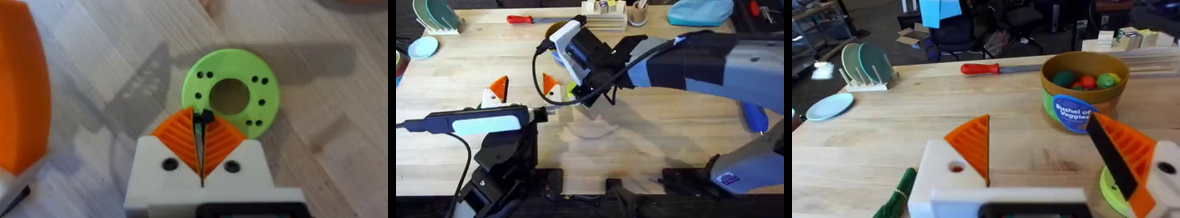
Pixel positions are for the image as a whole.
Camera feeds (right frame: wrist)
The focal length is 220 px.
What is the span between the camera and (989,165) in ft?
1.20

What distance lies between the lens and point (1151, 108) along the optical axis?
1.359 ft

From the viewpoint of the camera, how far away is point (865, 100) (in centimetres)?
59.4

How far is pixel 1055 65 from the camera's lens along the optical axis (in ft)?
1.40

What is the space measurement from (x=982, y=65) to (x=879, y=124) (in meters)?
0.30

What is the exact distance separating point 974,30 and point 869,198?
188.3cm

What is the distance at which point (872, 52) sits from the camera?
1.969 feet

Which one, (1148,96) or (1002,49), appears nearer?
(1148,96)

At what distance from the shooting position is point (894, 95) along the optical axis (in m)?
0.59

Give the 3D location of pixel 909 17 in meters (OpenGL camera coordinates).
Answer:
(-1.073, 1.338, -3.160)

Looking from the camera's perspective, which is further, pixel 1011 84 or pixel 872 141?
pixel 1011 84

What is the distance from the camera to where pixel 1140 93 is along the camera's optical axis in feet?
1.48

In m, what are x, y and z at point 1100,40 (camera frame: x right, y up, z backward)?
(0.271, 0.165, -0.512)

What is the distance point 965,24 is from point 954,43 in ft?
0.69

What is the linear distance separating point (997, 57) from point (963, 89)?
7.031 ft

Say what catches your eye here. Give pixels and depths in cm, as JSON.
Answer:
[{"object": "light blue plate", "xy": [829, 106], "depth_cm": 59.1}, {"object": "dish rack", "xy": [868, 87], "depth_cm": 62.7}]

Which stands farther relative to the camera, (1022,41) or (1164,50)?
(1022,41)

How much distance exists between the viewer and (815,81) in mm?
3043
